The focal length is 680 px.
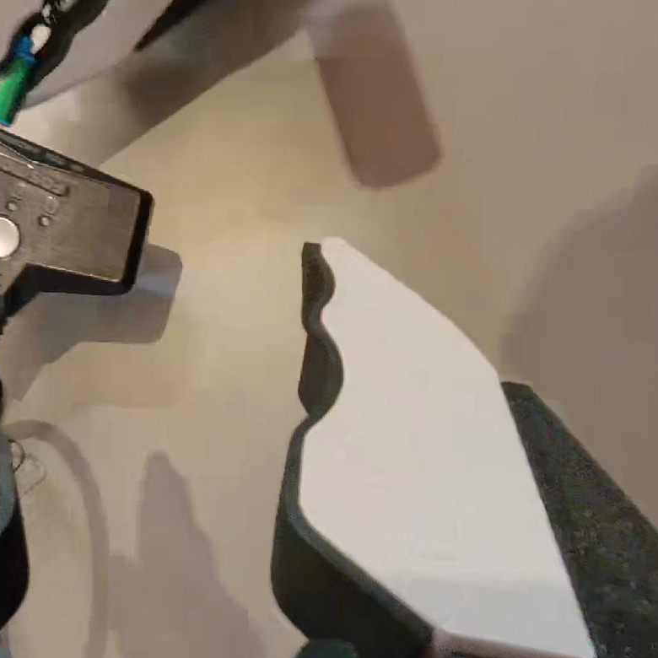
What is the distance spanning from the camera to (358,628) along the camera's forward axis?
0.072 metres

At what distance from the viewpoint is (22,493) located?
0.837 ft

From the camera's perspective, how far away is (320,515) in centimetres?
7.6

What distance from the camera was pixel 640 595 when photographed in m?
0.076

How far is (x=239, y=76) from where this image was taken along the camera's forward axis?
29.5 centimetres

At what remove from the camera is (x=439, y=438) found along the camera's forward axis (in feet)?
0.292

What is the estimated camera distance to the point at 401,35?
30.3cm

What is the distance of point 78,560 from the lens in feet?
0.831

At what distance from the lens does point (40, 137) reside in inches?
11.16

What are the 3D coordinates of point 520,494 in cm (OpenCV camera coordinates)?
(1.9, 1.8, 8.4)
